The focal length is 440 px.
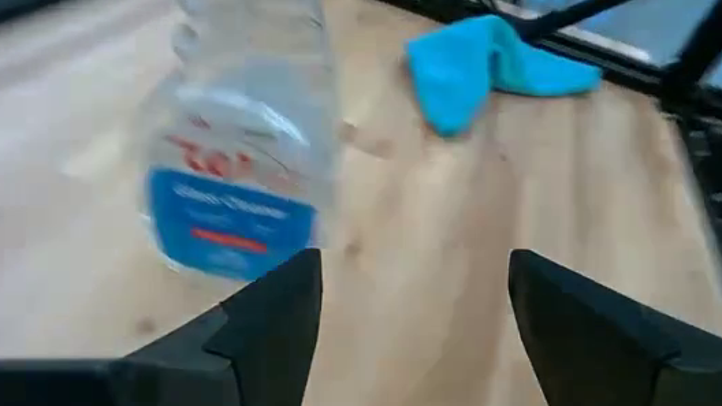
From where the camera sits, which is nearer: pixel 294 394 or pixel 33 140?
pixel 294 394

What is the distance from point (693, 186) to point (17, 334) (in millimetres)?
634

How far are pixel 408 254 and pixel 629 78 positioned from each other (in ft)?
1.628

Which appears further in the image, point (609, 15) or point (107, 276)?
point (609, 15)

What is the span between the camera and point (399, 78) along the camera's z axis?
536mm

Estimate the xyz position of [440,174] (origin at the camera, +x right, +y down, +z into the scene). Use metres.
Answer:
(0.078, -0.028, 0.428)

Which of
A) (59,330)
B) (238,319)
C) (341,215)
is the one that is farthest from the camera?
(341,215)

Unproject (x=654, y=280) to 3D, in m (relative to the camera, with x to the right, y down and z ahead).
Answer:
(0.261, 0.069, 0.382)

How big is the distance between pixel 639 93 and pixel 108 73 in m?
0.690

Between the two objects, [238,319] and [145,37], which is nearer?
[238,319]

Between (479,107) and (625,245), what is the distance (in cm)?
20.1

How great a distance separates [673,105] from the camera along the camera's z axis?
23.85 inches

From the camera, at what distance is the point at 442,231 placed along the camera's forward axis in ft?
1.238

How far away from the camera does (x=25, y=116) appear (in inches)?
14.93

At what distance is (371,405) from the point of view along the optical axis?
0.886ft

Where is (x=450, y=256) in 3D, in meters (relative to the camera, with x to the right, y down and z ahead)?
(0.073, 0.043, 0.360)

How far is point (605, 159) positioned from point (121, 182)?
492 millimetres

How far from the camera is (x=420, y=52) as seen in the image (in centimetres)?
50.3

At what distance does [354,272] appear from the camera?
333mm

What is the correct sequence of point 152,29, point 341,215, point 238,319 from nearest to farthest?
point 238,319
point 341,215
point 152,29

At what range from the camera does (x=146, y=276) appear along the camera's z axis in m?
0.301

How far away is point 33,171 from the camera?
1.126 feet

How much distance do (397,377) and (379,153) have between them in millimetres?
219
